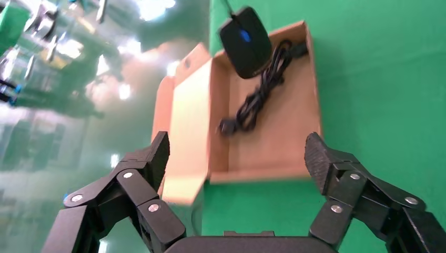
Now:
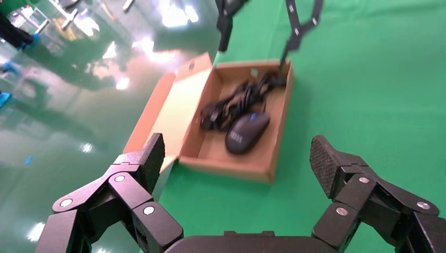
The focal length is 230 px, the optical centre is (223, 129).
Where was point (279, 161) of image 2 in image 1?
hidden
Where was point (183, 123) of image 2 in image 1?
[200, 130]
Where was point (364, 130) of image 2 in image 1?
[432, 81]
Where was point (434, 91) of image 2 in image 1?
out of view
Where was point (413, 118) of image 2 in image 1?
out of view
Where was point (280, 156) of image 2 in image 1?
hidden
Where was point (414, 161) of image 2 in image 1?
out of view
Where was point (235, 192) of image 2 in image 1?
[285, 198]
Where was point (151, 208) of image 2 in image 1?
on the gripper
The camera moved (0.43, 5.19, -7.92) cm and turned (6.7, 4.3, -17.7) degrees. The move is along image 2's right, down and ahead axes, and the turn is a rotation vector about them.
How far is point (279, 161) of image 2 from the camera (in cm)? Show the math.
Match in image 1: hidden, so can't triangulate
Depth: about 42.0 cm
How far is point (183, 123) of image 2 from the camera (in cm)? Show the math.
Match in image 1: (200, 130)
Lens distortion: small
Without the rotation = (200, 130) rotated by (-6.7, -4.3, 17.7) degrees = (179, 147)
Disparity in y = 147 - 123 = 24 px
Pixels from centre = 147 - 129 = 18 px
Depth = (focal length * move down - pixels from centre * move ahead) / disparity = (230 * 5.19 - 18 * (-7.92)) / 24 = (1193.7 - (-142.56)) / 24 = 1336.26 / 24 = 55.7 cm
